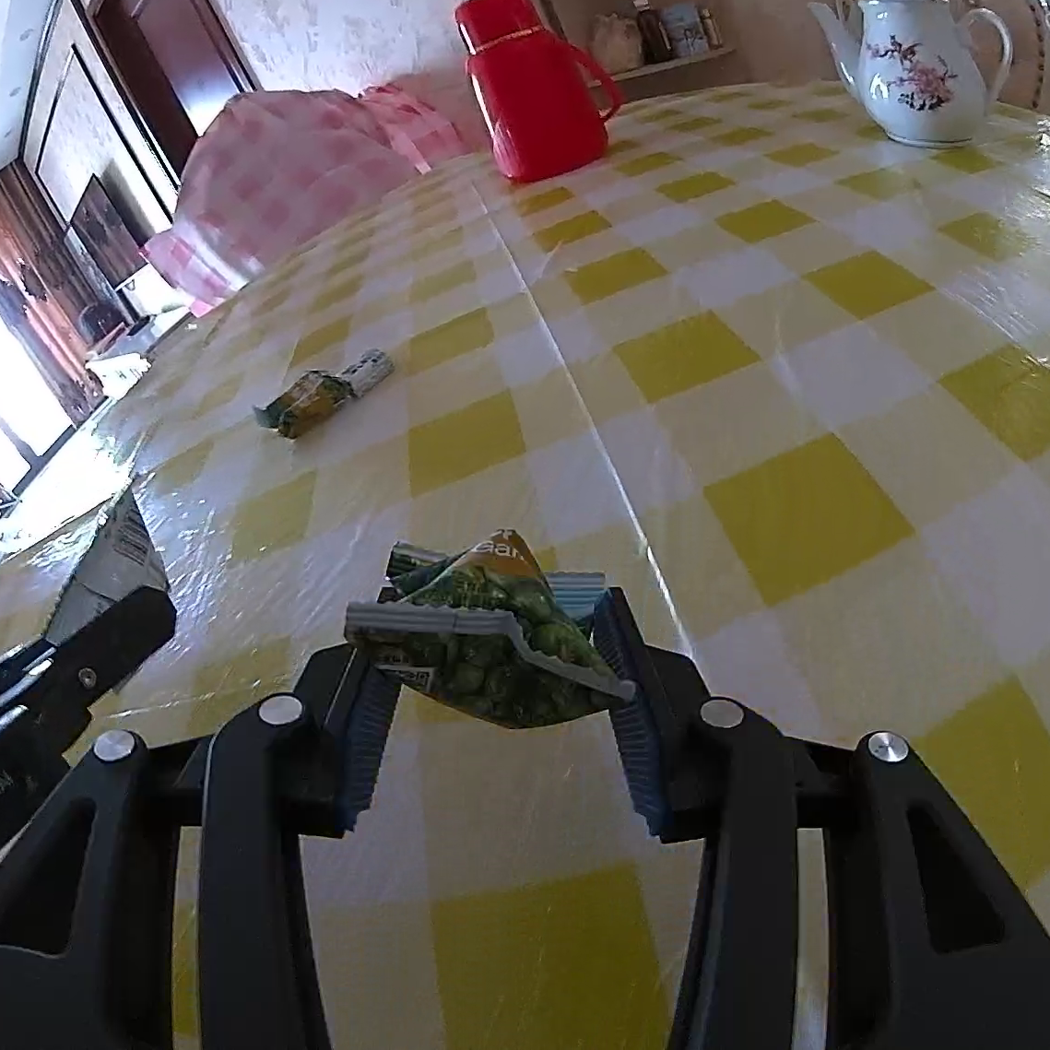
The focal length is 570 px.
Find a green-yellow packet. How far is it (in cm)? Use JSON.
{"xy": [304, 406], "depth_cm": 32.0}
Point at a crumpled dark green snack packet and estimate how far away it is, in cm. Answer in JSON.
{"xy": [498, 645], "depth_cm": 9.3}
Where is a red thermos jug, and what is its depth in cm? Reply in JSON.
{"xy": [539, 88], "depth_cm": 50.8}
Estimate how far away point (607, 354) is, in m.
0.271
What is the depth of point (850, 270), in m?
0.246
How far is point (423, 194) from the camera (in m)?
0.748
